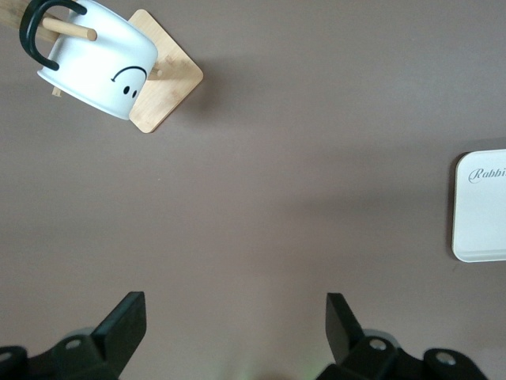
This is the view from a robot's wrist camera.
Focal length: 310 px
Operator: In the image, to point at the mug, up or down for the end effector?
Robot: up
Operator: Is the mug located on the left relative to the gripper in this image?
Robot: yes
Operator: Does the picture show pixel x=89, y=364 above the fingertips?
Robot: no
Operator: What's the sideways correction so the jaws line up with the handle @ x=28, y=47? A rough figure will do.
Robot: left: 188 millimetres
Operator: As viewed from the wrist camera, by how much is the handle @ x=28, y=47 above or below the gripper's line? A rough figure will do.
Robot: up: 180 millimetres
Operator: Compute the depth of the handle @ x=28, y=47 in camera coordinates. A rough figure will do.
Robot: 266 millimetres
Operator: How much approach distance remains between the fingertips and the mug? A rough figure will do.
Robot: 145 millimetres
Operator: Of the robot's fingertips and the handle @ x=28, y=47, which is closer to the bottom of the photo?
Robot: the robot's fingertips
